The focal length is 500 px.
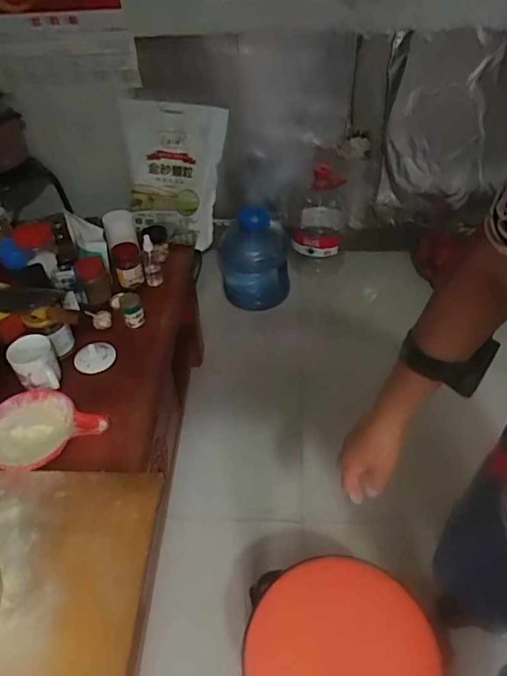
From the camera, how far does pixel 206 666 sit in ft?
3.75

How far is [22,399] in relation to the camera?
3.090ft

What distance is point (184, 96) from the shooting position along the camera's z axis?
1783mm

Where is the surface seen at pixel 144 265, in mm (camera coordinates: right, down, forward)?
(-269, -181, 1235)

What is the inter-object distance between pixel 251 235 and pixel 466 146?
2.809 feet

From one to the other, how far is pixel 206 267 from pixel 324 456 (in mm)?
912

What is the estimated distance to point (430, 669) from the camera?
70.4 cm

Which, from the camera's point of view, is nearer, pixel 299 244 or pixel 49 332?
pixel 49 332

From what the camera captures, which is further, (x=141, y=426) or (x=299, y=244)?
(x=299, y=244)

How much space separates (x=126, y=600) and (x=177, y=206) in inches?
58.07

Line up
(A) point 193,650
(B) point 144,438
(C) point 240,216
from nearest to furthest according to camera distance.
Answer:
1. (B) point 144,438
2. (A) point 193,650
3. (C) point 240,216

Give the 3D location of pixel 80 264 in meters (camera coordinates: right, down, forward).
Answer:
(-0.398, -0.170, 1.156)

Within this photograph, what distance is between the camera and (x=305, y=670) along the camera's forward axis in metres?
0.72

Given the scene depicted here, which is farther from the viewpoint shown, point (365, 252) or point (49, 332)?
point (365, 252)

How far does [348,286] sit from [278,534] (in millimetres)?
1068

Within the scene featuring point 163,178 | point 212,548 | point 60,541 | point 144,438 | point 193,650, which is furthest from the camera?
point 163,178

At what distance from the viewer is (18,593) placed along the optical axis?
737 mm

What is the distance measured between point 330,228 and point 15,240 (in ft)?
3.85

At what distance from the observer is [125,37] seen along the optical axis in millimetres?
1661

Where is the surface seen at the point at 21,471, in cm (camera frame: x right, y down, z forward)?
(-39.5, 22.7, 86.8)

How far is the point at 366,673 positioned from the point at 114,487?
1.536 ft

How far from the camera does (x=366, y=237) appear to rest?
2043mm

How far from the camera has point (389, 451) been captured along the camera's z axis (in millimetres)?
575
